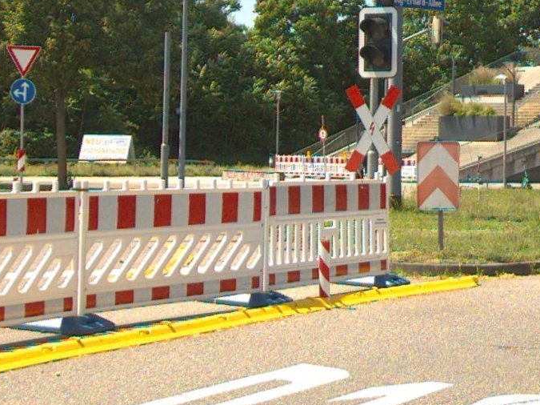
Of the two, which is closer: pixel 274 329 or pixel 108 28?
pixel 274 329

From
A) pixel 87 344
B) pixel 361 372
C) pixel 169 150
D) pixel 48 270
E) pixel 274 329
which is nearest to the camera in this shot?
pixel 361 372

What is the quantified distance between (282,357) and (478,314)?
2865mm

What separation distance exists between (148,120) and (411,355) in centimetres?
6971

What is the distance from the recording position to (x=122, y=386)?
25.8 ft

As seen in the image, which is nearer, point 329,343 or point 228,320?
point 329,343

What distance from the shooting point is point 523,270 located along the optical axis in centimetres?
1469

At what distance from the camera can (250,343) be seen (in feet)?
31.8

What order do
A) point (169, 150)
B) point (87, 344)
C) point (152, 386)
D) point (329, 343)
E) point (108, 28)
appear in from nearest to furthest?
point (152, 386) → point (87, 344) → point (329, 343) → point (108, 28) → point (169, 150)

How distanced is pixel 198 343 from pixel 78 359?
84 cm

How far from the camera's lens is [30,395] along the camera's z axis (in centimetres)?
752

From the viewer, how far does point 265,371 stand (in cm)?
836

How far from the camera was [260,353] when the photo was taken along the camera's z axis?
927cm

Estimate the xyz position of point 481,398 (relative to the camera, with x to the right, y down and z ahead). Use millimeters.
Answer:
(1264, 1123, 7716)

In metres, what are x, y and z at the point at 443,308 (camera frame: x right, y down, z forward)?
(1.58, 0.93, 11.75)

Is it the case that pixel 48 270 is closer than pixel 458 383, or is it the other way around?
pixel 458 383

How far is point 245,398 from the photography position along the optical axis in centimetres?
760

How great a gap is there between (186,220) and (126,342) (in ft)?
5.93

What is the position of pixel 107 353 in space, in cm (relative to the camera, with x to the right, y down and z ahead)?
(-109, 98, 911)

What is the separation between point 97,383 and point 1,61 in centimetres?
3775

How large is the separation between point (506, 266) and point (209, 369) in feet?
22.7

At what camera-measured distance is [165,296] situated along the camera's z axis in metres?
10.9

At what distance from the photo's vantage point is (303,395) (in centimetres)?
767
